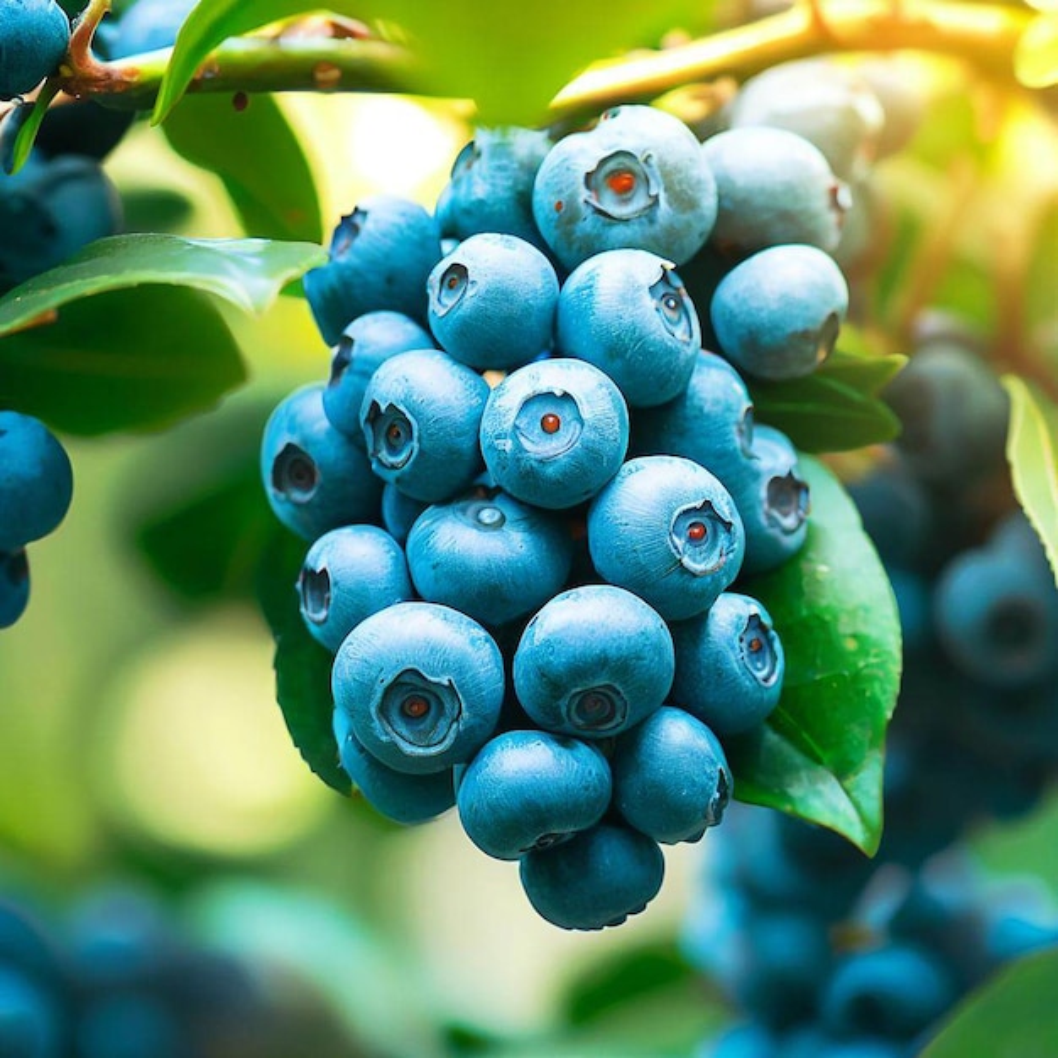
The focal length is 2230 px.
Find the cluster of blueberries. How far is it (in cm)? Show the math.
Pixel: (558, 484)
Edge pixels: (531, 903), (612, 112)
Size in pixels = √((612 - 531)² + (903 - 112)²) = 795 px
Physical size ≈ 6.9 cm
Depth = focal length × physical size / size in pixels = 2230 × 6.9 / 795 = 19.4 cm
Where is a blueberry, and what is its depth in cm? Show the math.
Pixel: (626, 188)
Edge pixels: (533, 203), (712, 176)
Size in pixels = √((712 - 533)² + (203 - 176)²) = 181 px
Physical size ≈ 1.6 cm
Depth = focal length × physical size / size in pixels = 2230 × 1.6 / 181 = 19.7 cm
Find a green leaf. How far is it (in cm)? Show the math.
Pixel: (827, 676)
Edge pixels: (820, 822), (834, 477)
Size in pixels = √((834 - 820)² + (822 - 477)²) = 345 px
Physical size ≈ 3.1 cm
Depth = focal length × physical size / size in pixels = 2230 × 3.1 / 345 = 20.0 cm
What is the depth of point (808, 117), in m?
0.227
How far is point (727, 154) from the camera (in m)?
0.210
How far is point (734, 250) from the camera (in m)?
0.212
